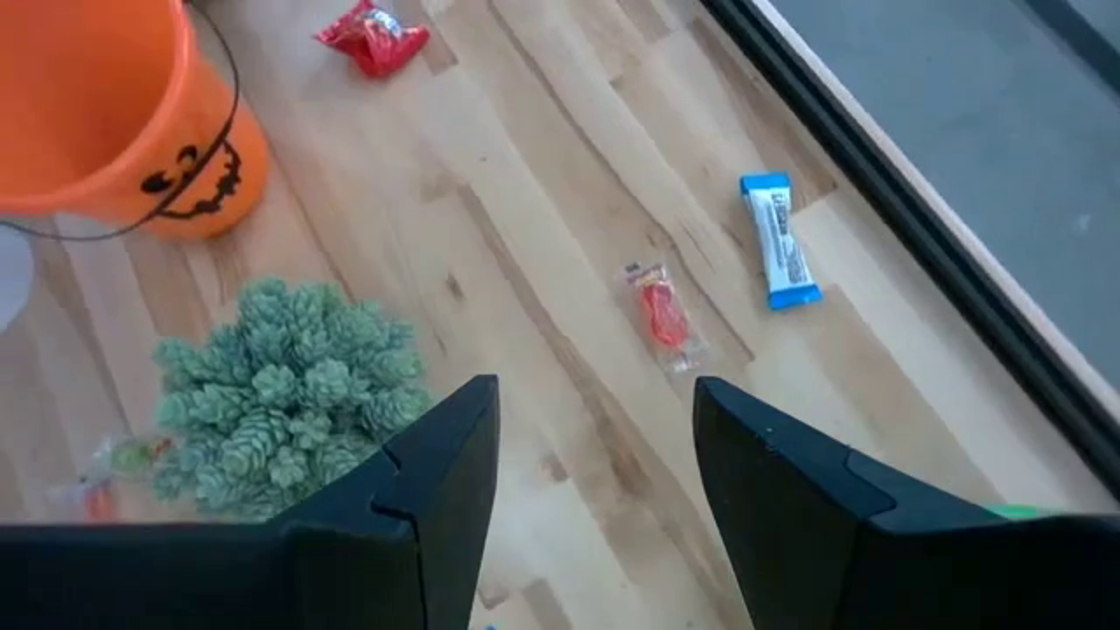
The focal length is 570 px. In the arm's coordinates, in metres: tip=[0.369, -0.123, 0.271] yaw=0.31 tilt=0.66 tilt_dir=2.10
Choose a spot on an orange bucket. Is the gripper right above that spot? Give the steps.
Orange bucket: pixel (133, 147)
Going straight down, the gripper lands at: (641, 459)
Gap right in the image: about -0.267 m
Gap up in the image: about 0.159 m
Image right, in the arm's axes = (cos(yaw), sin(yaw)) = (cos(0.31), sin(0.31)) = (0.952, 0.305)
Image up, in the arm's axes = (-sin(yaw), cos(yaw)) = (-0.305, 0.952)
Move = gap right * image right + gap up * image up = -0.267 * (0.952, 0.305) + 0.159 * (-0.305, 0.952) = (-0.303, 0.070) m
Goal = tip + move = (0.369, -0.123) + (-0.303, 0.070) = (0.066, -0.053) m
Length of the move = sqrt((-0.303)^2 + 0.070^2) = 0.311 m
Lined up (within 0.02 m)? 0.311 >= 0.02, so no
